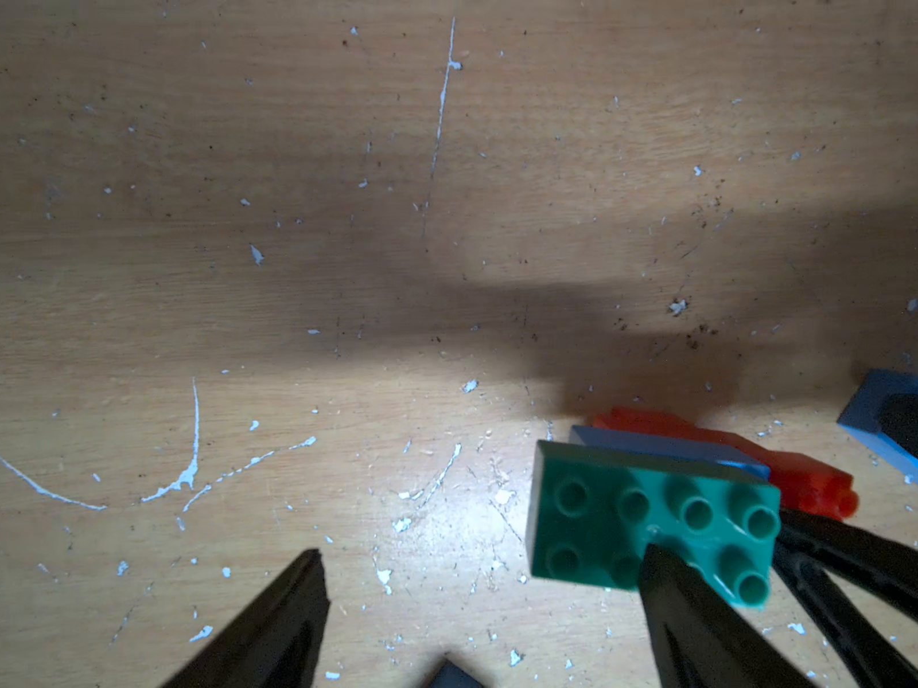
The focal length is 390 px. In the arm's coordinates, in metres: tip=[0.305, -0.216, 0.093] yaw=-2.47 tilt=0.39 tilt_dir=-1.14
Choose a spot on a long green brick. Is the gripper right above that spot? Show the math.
Long green brick: at (629, 513)
Spot straight below the gripper: (457, 446)
Gap right in the picture: about 0.036 m
Gap up in the picture: about 0.013 m, ignoring height (the point only appears below the landing spot because of the viewpoint)
Picture right, in the arm's axes = (cos(yaw), sin(yaw)) = (cos(-2.47), sin(-2.47)) = (-0.783, -0.622)
Picture up, in the arm's axes = (-sin(yaw), cos(yaw)) = (0.622, -0.783)
Move = gap right * picture right + gap up * picture up = 0.036 * (-0.783, -0.622) + 0.013 * (0.622, -0.783) = (-0.020, -0.033) m
Target = tip + move = (0.305, -0.216) + (-0.020, -0.033) = (0.285, -0.249) m
Length of the move = sqrt((-0.020)^2 + (-0.033)^2) = 0.039 m
Lined up (within 0.02 m)? 0.039 >= 0.02, so no
